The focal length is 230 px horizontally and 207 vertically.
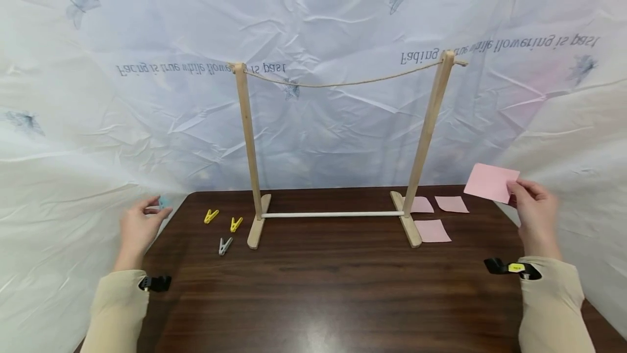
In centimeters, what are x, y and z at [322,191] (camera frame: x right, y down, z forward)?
(3.3, 6.7, 80.3)

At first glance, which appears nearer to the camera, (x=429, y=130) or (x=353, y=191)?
(x=429, y=130)

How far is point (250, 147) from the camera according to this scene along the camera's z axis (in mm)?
512

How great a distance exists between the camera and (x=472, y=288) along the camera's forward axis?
1.578 feet

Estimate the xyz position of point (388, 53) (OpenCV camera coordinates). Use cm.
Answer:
(15.7, -27.9, 46.8)

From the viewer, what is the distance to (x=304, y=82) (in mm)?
484

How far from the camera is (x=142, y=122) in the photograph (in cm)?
57.5

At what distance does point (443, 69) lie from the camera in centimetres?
38.1

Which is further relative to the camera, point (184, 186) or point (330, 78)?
point (184, 186)

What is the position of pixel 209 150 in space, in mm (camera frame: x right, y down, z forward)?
(-295, -77, 649)

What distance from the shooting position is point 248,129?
1.571 ft

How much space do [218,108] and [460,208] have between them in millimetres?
742

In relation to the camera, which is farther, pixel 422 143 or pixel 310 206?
pixel 310 206

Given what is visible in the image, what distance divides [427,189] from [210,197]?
2.522ft

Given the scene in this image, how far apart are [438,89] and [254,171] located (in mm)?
432

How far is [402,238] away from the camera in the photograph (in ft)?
2.000

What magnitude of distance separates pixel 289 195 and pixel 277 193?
0.146 ft

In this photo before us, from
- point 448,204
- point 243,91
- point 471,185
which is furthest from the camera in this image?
point 448,204

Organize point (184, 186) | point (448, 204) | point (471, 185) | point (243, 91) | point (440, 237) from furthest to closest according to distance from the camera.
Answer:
point (184, 186) > point (448, 204) > point (440, 237) > point (471, 185) > point (243, 91)

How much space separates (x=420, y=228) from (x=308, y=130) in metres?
0.415

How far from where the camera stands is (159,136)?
0.608m

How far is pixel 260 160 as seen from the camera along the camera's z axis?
662 mm

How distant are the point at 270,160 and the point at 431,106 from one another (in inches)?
17.08
